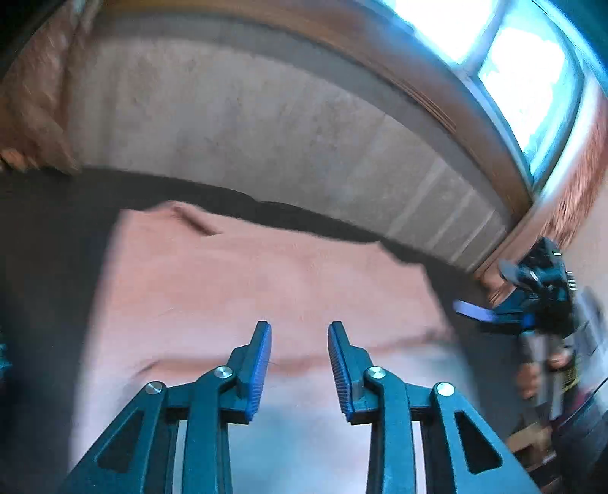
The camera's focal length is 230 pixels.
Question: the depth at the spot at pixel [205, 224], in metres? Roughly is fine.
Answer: About 0.25 metres

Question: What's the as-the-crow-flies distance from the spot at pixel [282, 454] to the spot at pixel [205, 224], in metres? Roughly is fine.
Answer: About 0.24 metres

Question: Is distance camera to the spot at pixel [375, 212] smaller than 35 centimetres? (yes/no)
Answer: No

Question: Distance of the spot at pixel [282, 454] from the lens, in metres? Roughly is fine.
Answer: About 0.14 metres

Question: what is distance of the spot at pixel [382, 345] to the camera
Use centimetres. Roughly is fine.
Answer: About 25 centimetres

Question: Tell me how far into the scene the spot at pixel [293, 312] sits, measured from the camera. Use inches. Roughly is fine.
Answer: About 9 inches

